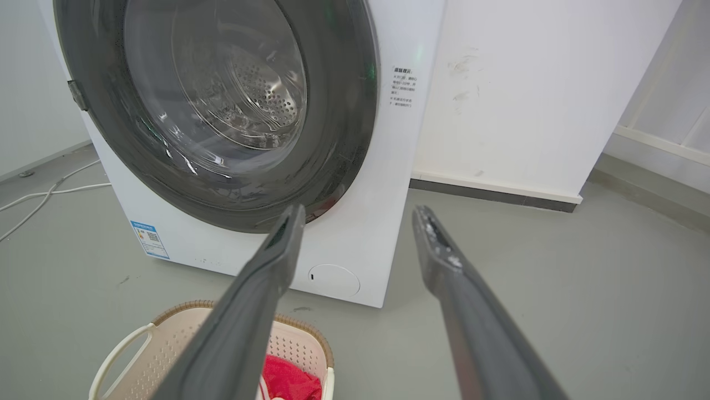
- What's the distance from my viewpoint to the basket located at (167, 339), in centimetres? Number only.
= 45.1
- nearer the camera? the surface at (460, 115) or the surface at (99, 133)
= surface at (99, 133)
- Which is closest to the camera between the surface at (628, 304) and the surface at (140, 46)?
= surface at (140, 46)
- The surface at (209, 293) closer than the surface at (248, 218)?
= No.
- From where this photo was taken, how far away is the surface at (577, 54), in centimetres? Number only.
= 75.4
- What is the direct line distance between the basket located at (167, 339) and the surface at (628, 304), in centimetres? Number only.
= 104.9
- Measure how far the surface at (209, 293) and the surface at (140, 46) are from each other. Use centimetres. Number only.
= 52.5
